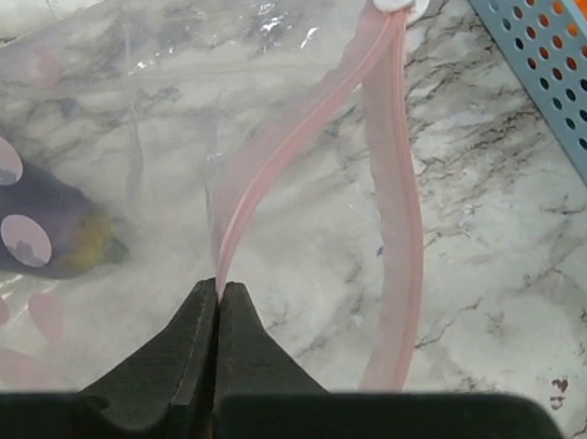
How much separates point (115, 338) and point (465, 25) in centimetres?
30.9

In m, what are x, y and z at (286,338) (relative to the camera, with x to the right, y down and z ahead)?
(-0.005, 0.073, 0.355)

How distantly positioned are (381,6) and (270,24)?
219 mm

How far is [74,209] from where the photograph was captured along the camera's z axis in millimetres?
352

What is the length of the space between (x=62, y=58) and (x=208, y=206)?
13.9cm

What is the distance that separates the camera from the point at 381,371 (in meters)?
0.350

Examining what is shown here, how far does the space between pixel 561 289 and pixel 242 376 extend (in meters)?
0.344

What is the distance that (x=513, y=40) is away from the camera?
1.237 ft

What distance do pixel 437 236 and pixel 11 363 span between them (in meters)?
0.279

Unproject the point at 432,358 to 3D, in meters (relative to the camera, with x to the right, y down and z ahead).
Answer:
(0.085, 0.086, 0.364)

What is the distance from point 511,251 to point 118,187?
0.253m

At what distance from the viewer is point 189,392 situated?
77 millimetres

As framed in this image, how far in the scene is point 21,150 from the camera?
35.7cm

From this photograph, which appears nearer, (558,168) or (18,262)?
(18,262)

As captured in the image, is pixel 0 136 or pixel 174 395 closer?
pixel 174 395

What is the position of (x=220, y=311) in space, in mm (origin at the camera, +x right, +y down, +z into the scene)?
(-16, 19, 121)

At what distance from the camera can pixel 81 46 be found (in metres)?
0.369

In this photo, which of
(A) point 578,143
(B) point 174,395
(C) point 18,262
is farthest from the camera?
(A) point 578,143

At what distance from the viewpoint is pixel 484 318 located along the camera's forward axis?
0.371 metres

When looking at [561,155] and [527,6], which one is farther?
[561,155]

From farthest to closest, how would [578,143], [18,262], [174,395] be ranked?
[578,143], [18,262], [174,395]

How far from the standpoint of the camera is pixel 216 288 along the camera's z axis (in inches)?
5.34

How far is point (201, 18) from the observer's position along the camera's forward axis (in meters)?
0.380
